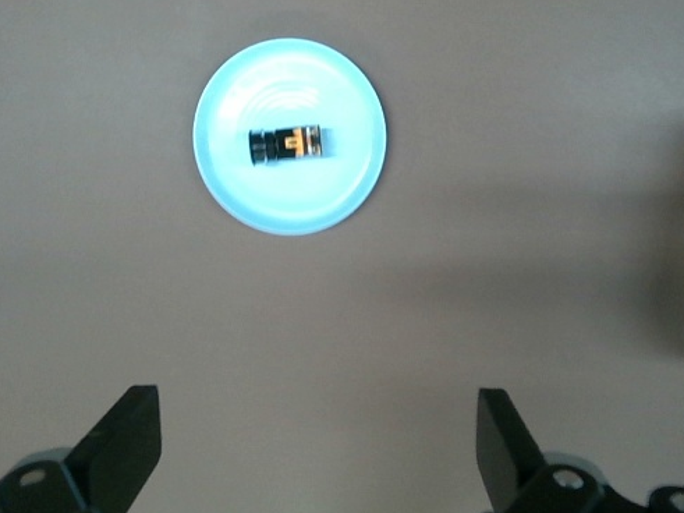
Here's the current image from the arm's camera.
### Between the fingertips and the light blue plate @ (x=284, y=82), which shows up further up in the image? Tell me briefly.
The light blue plate @ (x=284, y=82) is further up in the image.

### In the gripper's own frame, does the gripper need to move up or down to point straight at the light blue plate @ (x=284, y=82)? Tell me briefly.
Move up.

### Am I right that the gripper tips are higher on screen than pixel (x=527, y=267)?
No.

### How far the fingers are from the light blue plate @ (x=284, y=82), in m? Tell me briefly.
My estimate: 0.399 m.

